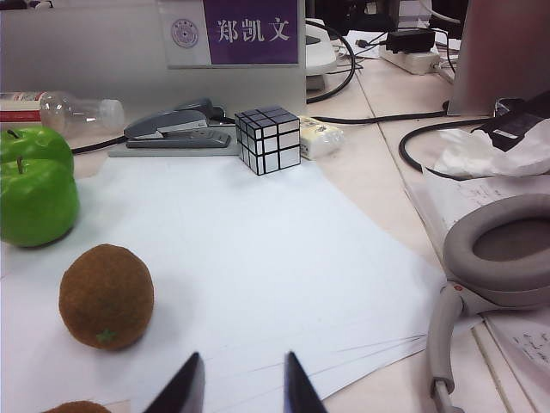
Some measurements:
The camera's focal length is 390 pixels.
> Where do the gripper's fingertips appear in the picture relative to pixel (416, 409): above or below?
The gripper's fingertips appear above pixel (416, 409) in the picture.
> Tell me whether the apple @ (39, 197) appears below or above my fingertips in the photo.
The apple @ (39, 197) appears above the fingertips in the photo.
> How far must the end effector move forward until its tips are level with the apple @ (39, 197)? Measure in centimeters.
Approx. 21.8 cm.
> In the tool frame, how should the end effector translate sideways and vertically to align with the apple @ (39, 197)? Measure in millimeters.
Shift 198 mm to the left and 85 mm down.
